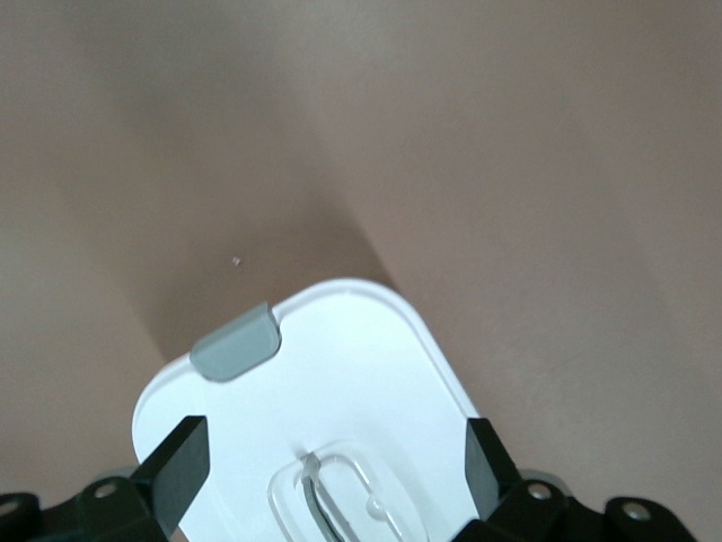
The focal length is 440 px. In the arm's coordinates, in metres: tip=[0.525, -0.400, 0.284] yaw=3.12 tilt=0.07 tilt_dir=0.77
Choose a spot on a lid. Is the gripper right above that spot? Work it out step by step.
Lid: at (340, 361)
Going straight down, the gripper lands at: (359, 340)
Gap right in the picture ≈ -0.014 m
Gap up in the picture ≈ -0.015 m
Picture right, in the arm's axes = (cos(yaw), sin(yaw)) = (cos(3.12), sin(3.12)) = (-1.000, 0.022)
Picture up, in the arm's axes = (-sin(yaw), cos(yaw)) = (-0.022, -1.000)
Move = gap right × picture right + gap up × picture up = -0.014 × (-1.000, 0.022) + (-0.015) × (-0.022, -1.000) = (0.014, 0.015) m
New position = tip + move = (0.525, -0.400) + (0.014, 0.015) = (0.539, -0.385) m
Length of the move = √(0.014² + 0.015²) = 0.021 m
Lined up (within 0.02 m)? 0.021 ≥ 0.02, so no
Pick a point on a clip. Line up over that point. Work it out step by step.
Clip: at (235, 342)
Going straight down, the gripper lands at: (359, 340)
Gap right in the picture ≈ -0.084 m
Gap up in the picture ≈ 0.000 m
Picture right, in the arm's axes = (cos(yaw), sin(yaw)) = (cos(3.12), sin(3.12)) = (-1.000, 0.022)
Picture up, in the arm's axes = (-sin(yaw), cos(yaw)) = (-0.022, -1.000)
Move = gap right × picture right + gap up × picture up = -0.084 × (-1.000, 0.022) + 0.000 × (-0.022, -1.000) = (0.084, -0.002) m
New position = tip + move = (0.525, -0.400) + (0.084, -0.002) = (0.609, -0.402) m
Length of the move = √(0.084² + (-0.002)²) = 0.084 m
Already lined up (within 0.02 m)? 0.084 ≥ 0.02, so no
